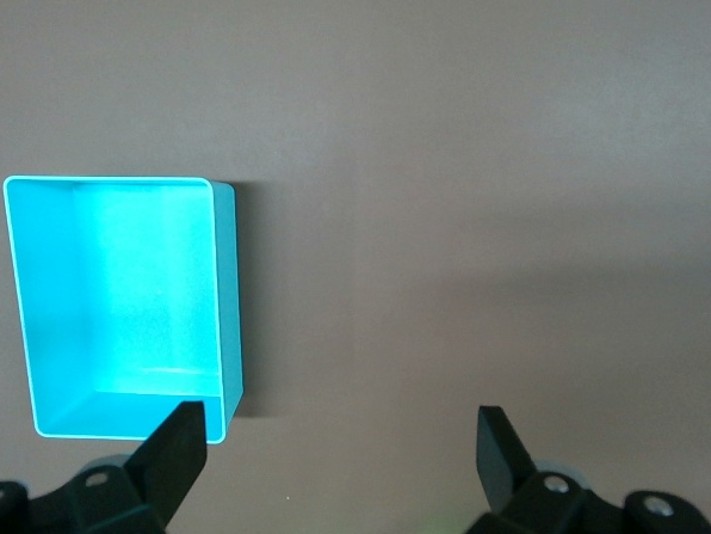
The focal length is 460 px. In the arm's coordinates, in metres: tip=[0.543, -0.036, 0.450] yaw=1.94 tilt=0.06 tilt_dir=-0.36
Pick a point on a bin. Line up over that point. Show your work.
Bin: at (227, 289)
Spot straight below the gripper: (378, 257)
Error right in the image ≈ -0.189 m
Error up in the image ≈ -0.031 m
Image right, in the arm's axes = (cos(yaw), sin(yaw)) = (cos(1.94), sin(1.94)) = (-0.361, 0.933)
Image up, in the arm's axes = (-sin(yaw), cos(yaw)) = (-0.933, -0.361)
Move = error right × image right + error up × image up = -0.189 × (-0.361, 0.933) + (-0.031) × (-0.933, -0.361) = (0.097, -0.165) m
Target = tip + move = (0.543, -0.036) + (0.097, -0.165) = (0.640, -0.201) m
Distance to move = √(0.097² + (-0.165)²) = 0.191 m
Lined up before moving (within 0.02 m)? 0.191 ≥ 0.02, so no
